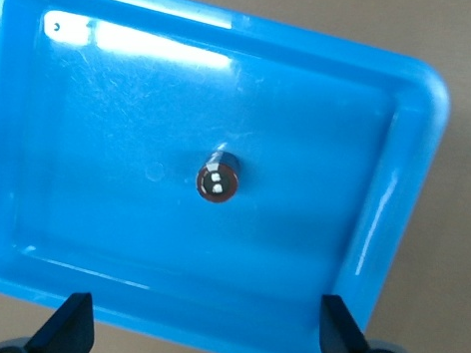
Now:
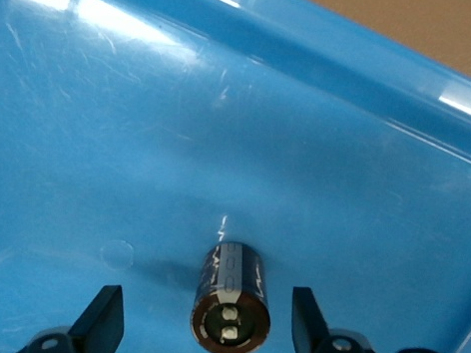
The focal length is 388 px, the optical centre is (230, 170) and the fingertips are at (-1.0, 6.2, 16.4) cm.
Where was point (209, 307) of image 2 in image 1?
[204, 174]
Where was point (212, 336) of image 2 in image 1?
[208, 192]
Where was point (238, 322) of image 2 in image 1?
[221, 182]
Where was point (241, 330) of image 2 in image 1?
[223, 186]
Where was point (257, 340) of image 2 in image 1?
[232, 190]
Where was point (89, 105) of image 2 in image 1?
[127, 86]
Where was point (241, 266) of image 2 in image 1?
[221, 156]
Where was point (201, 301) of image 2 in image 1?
[199, 173]
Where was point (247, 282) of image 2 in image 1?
[223, 160]
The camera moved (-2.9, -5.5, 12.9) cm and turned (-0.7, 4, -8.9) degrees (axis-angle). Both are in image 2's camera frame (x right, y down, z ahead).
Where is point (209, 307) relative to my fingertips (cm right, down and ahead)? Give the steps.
In image 1: (204, 174)
Lens distortion: small
Corrected for the turn = (204, 174) rotated by (0.7, -4, 8.9) degrees = (177, 163)
Disparity in y = 163 − 307 = -144 px
Pixels from centre = 163 − 170 = -7 px
Depth = (focal length × move down − pixels from centre × move ahead) ÷ disparity = (388 × (-5.5) − (-7) × 12.9) ÷ (-144) = (-2134 − (-90.3)) ÷ (-144) = -2043.7 ÷ (-144) = 14.2 cm
Right of the camera = (x − centre x) × depth ÷ focal length = (209 − 230) × 14.2 ÷ 388 = -0.8 cm
Down from the camera = (y − centre y) × depth ÷ focal length = (307 − 170) × 14.2 ÷ 388 = 5.0 cm
Offset = (right, down, depth) − fingertips = (-0.8, 5.0, 14.2) − (-1.0, 6.2, 16.4) = (0.2, -1.2, -2.2) cm
Would the fingertips close on that exact spot? maybe
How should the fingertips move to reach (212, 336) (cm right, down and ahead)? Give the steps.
In image 1: (208, 192)
Lens distortion: small
Corrected for the turn = (208, 192) rotated by (0.7, -4, 8.9) degrees = (178, 182)
Disparity in y = 182 − 336 = -154 px
Pixels from centre = 182 − 170 = 12 px
Depth = (focal length × move down − pixels from centre × move ahead) ÷ disparity = (388 × (-5.5) − 12 × 12.9) ÷ (-154) = (-2134 − 154.8) ÷ (-154) = -2288.8 ÷ (-154) = 14.9 cm
Right of the camera = (x − centre x) × depth ÷ focal length = (212 − 230) × 14.9 ÷ 388 = -0.7 cm
Down from the camera = (y − centre y) × depth ÷ focal length = (336 − 170) × 14.9 ÷ 388 = 6.4 cm
Offset = (right, down, depth) − fingertips = (-0.7, 6.4, 14.9) − (-1.0, 6.2, 16.4) = (0.3, 0.2, -1.5) cm
Would the fingertips close on that exact spot? yes
